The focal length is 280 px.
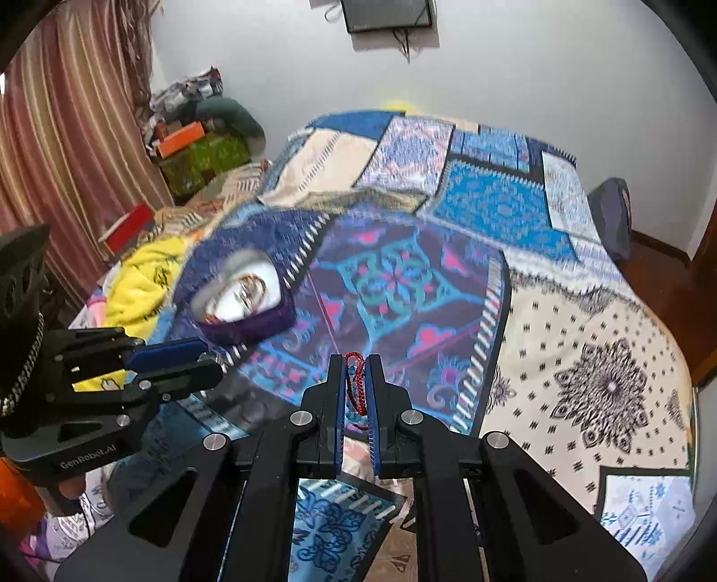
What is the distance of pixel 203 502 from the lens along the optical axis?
0.145 ft

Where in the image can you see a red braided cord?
(358,377)

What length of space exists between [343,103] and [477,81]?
0.706 metres

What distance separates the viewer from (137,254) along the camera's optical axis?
1.528ft

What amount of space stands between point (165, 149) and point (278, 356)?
158.8cm

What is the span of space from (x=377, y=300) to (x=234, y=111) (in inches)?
64.31

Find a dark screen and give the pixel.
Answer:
(387, 16)

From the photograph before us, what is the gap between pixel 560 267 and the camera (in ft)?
0.931

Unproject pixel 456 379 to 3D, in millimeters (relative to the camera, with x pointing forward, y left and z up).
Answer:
(202, -85, -66)

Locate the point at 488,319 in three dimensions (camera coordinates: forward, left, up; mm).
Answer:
(212, -117, -20)

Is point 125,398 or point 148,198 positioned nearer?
point 125,398

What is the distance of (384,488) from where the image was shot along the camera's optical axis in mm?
152

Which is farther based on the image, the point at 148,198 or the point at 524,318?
the point at 148,198

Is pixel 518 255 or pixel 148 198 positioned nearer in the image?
pixel 518 255

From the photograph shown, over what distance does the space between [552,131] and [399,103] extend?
0.788 meters

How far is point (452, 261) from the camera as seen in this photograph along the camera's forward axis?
0.261 metres

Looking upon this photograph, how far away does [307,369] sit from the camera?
222 mm

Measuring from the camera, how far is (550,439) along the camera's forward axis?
0.132m

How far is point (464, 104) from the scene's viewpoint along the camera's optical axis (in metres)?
1.005
